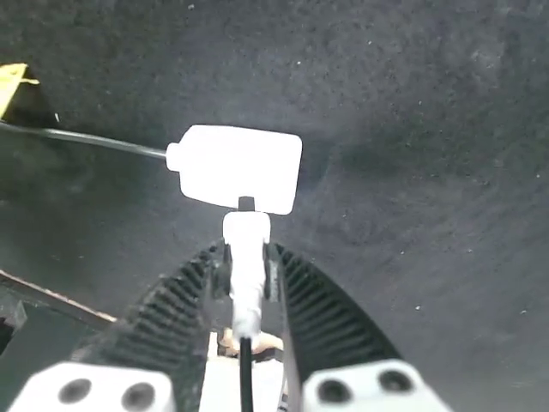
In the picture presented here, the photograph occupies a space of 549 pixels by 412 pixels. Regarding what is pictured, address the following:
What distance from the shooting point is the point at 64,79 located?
0.159 meters

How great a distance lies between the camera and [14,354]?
24.5 centimetres

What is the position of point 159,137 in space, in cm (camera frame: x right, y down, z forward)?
(-4.9, -2.7, 17.1)

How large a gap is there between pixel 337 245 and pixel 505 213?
0.078m

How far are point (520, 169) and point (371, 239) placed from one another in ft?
0.233

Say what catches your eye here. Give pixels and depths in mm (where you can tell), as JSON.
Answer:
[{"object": "white socket", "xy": [238, 170], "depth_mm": 154}, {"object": "white plug", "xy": [246, 231]}]

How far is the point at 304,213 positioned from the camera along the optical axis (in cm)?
18.9

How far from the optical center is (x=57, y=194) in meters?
0.196

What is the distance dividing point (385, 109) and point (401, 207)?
0.166 feet

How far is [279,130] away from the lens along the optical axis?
0.538 ft

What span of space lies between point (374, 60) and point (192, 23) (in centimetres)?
6.8

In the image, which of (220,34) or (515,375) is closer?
(220,34)

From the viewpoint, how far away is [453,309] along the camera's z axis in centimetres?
22.1

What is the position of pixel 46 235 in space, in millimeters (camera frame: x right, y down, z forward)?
(-122, 19, 214)

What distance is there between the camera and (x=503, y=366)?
0.818 feet

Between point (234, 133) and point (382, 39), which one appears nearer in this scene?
point (382, 39)

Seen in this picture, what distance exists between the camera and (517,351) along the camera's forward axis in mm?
239

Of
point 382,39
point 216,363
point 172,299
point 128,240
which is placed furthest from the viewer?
point 216,363
